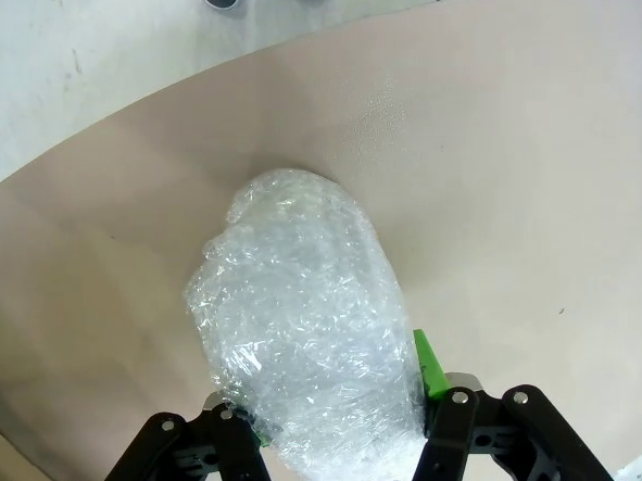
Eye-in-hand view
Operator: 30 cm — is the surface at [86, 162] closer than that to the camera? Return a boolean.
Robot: True
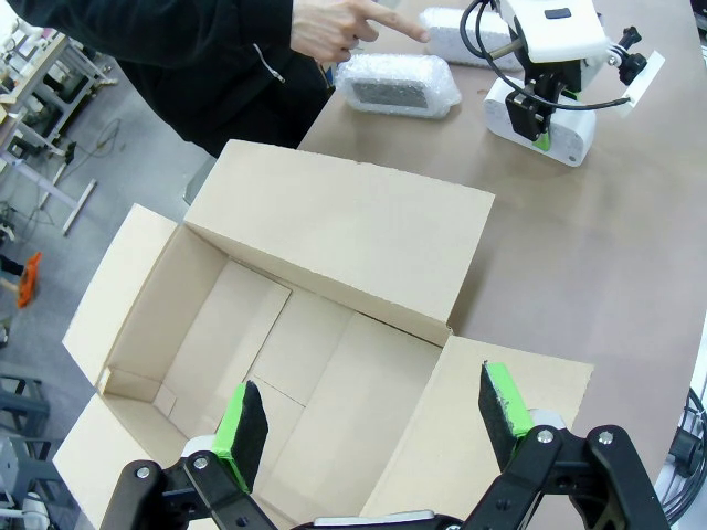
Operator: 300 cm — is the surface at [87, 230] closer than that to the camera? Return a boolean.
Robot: True
